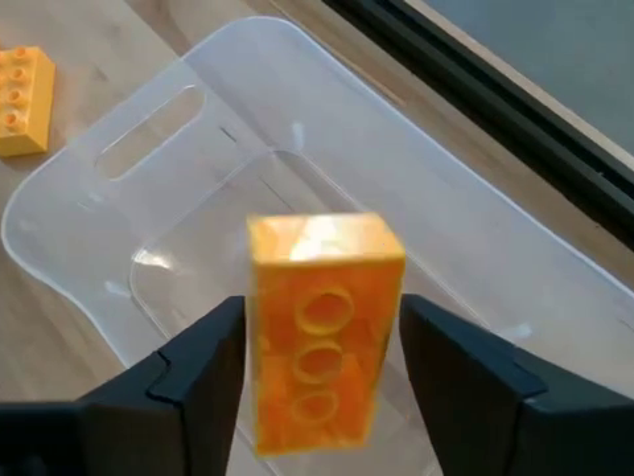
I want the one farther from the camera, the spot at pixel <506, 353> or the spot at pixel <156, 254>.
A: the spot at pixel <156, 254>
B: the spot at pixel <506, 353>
A

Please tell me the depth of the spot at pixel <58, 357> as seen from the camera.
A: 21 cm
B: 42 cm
A

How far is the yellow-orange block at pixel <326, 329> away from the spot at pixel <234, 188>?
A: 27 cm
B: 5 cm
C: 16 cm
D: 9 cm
C

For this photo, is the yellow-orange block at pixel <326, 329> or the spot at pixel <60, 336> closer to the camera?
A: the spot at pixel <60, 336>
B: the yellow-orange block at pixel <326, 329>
B

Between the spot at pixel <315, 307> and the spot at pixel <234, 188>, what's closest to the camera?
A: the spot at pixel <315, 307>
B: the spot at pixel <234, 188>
A

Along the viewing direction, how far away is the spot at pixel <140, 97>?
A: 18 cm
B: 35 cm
A

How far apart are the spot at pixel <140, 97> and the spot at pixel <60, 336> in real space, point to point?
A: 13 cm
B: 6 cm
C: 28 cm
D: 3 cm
A

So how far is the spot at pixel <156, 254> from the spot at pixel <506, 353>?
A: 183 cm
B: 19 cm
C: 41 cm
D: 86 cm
B

